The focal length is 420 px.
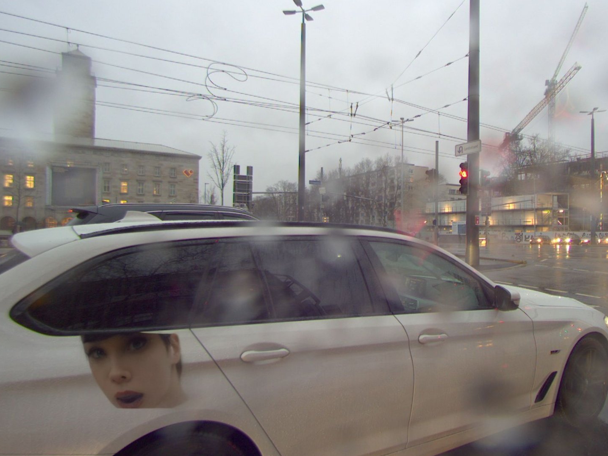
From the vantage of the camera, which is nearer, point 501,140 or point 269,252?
point 269,252

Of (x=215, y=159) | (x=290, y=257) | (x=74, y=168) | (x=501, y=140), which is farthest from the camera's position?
(x=74, y=168)

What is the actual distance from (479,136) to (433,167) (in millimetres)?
2449

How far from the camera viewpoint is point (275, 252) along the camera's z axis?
7.19 feet

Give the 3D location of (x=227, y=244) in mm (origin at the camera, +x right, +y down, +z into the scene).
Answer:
(-372, 78, 2104)

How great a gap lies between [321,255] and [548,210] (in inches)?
3286

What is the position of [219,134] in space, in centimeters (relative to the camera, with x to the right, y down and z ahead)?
(-441, -472, 2252)

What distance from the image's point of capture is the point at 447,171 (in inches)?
580

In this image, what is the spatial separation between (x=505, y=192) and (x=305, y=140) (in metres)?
65.6

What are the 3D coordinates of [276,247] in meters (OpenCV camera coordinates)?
(-0.14, 0.10, 2.24)

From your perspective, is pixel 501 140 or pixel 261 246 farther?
pixel 501 140

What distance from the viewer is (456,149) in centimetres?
1452

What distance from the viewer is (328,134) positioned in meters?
23.0

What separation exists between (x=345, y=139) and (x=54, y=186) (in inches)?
1543

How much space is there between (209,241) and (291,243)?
46 cm

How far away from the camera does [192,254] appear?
2030mm

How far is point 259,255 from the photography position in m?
2.18

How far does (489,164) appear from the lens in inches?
548

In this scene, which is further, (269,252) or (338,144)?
(338,144)

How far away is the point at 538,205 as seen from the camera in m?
70.1

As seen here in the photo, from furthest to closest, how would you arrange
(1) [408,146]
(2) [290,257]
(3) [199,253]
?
(1) [408,146] > (2) [290,257] > (3) [199,253]

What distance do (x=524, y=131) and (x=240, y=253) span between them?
45.9 feet

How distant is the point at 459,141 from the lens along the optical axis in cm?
1440
